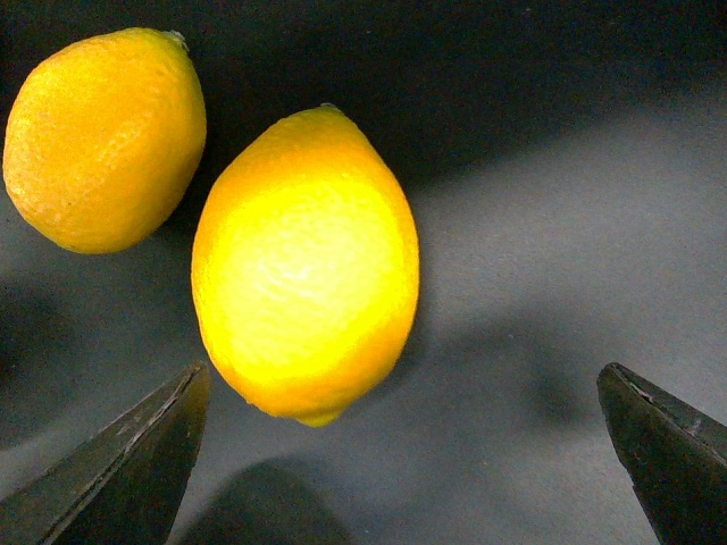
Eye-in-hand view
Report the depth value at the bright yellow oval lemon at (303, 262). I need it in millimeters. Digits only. 104
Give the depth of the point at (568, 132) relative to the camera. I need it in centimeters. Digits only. 16
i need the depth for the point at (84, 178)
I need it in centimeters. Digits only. 14
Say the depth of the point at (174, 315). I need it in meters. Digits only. 0.18
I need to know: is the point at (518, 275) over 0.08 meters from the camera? yes
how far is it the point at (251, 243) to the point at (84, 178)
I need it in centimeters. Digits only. 7
